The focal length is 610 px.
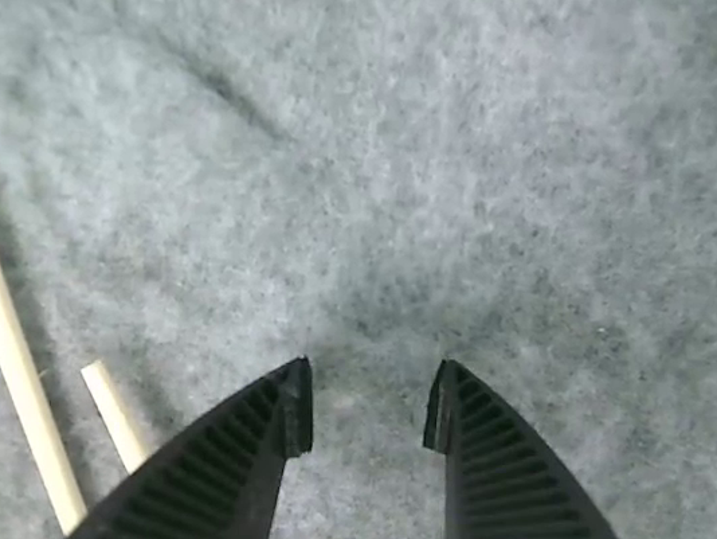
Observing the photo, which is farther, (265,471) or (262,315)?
(262,315)

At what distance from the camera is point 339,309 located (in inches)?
5.01

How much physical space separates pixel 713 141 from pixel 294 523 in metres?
0.120

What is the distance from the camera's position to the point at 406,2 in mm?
115

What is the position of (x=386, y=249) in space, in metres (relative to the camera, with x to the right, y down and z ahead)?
(0.006, -0.004, 0.125)

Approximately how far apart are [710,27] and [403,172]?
6.5 centimetres

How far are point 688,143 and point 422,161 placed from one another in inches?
2.09

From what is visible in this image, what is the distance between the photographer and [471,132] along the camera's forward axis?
121 mm

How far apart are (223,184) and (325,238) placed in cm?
2.3

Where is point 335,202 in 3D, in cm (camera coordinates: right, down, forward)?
(-0.5, -1.4, 12.2)

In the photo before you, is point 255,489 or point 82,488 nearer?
point 255,489

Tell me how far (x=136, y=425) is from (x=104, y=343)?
19mm

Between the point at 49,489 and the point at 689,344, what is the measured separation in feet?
0.461

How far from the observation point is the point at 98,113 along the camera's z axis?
0.116 metres

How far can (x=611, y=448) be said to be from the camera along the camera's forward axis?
0.138m

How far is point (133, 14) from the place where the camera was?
0.113 meters

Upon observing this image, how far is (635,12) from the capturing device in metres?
0.118

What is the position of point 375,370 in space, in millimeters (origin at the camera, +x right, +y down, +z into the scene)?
(4, 22, 131)

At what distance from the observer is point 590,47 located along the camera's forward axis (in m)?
0.119

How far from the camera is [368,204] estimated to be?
0.123m
